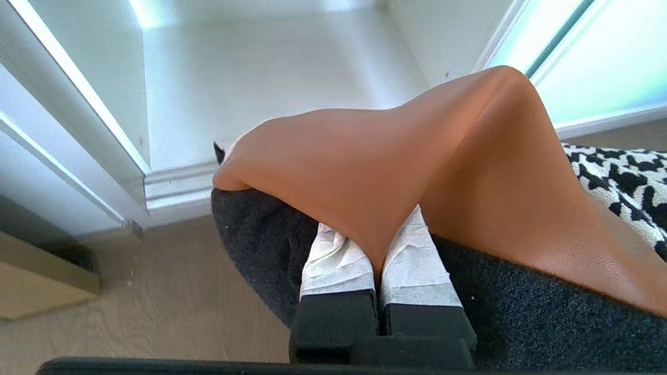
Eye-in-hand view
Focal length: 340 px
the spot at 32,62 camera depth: 436 millimeters
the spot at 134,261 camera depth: 805 millimeters
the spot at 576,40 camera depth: 755 millimeters
